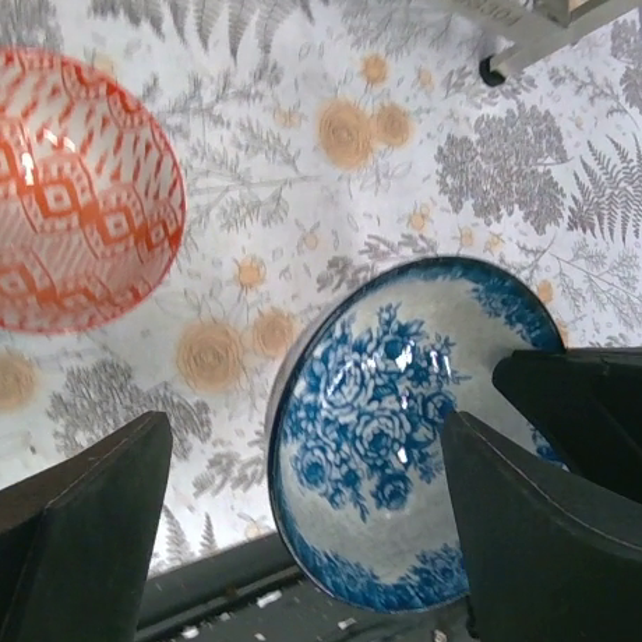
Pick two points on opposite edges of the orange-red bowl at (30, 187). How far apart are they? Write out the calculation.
True size: about 11.7 cm
Opposite edges: (2, 327), (57, 54)
Apparent size = sqrt((57 - 2)^2 + (327 - 54)^2) = 278 px
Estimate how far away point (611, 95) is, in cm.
54.7
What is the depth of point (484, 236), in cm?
45.4
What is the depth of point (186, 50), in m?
0.338
